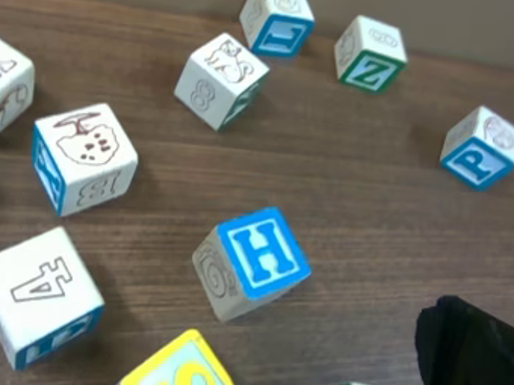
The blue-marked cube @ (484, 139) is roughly 4 cm across.
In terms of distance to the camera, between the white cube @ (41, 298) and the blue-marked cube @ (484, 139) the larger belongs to the blue-marked cube.
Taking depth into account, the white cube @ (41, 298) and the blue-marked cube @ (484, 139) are 24 cm apart.
